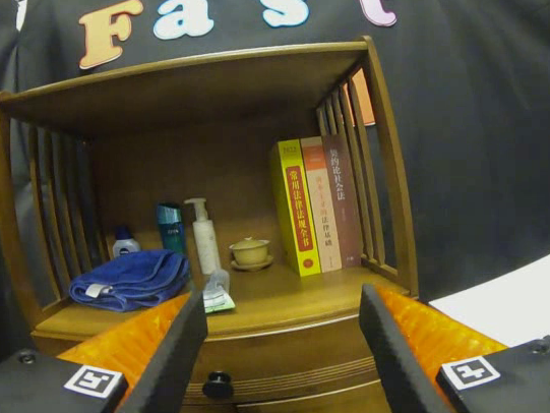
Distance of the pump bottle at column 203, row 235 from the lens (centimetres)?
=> 69.1 cm.
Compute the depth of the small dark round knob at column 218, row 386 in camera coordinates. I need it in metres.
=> 0.361 m.
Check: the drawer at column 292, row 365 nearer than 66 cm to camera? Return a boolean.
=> True
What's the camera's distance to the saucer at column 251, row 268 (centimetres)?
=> 67.7 cm.
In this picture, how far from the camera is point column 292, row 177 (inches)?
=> 23.0 in.
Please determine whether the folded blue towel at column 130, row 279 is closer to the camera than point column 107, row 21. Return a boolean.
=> True
